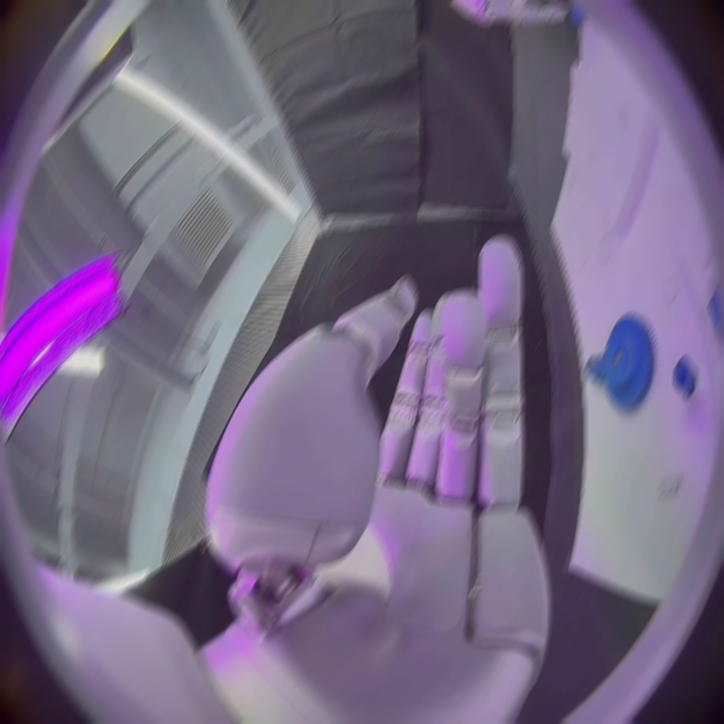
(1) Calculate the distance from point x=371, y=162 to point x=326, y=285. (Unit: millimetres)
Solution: Roughly 598mm.
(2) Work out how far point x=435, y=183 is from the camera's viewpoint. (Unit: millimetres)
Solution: About 835mm.
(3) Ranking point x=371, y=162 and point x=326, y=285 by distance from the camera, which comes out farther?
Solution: Point x=326, y=285, I'd say.
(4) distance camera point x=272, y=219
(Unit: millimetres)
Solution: 1798mm or so.
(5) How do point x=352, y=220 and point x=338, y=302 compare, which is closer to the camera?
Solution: Point x=338, y=302 is closest.
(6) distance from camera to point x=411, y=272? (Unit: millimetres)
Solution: Its depth is about 940mm.
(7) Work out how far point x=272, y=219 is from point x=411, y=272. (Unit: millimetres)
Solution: Straight line: 1689mm.
